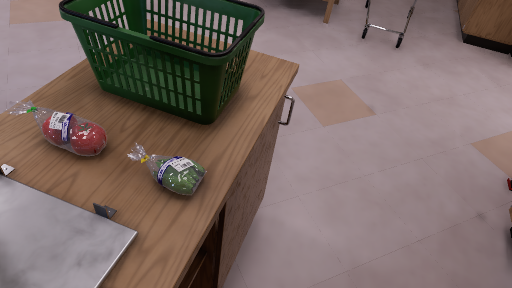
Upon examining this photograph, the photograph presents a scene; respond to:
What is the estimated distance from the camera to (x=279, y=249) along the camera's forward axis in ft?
5.44

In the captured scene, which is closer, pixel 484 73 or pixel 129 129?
pixel 129 129

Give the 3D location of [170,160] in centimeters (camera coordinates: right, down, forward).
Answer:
(-18.4, 3.6, 77.0)

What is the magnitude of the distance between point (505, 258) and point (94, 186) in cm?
193.8

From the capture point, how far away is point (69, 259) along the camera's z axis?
0.62 m

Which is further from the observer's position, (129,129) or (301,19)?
(301,19)

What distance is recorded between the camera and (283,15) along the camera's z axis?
3530 millimetres

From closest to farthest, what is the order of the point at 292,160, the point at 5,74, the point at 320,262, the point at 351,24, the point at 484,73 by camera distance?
the point at 320,262
the point at 292,160
the point at 5,74
the point at 484,73
the point at 351,24

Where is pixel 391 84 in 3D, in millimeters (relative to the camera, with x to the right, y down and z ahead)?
(1074, -472, 2836)

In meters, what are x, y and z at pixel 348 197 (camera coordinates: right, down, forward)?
(0.500, 0.289, 1.936)

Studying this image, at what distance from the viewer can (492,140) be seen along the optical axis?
246.4 centimetres

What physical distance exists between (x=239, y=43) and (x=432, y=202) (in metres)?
1.65

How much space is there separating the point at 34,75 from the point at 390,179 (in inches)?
92.88

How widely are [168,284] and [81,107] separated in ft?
1.80

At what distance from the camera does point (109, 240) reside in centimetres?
66.0

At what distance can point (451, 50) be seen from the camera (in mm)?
3419

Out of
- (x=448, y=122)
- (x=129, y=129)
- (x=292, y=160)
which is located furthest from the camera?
(x=448, y=122)

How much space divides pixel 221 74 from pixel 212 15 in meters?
0.27

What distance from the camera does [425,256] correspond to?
172.6 centimetres

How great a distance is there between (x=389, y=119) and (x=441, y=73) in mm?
973

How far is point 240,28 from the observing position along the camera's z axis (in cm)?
321.7

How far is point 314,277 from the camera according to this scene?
5.180ft

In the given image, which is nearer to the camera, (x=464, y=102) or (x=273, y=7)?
(x=464, y=102)
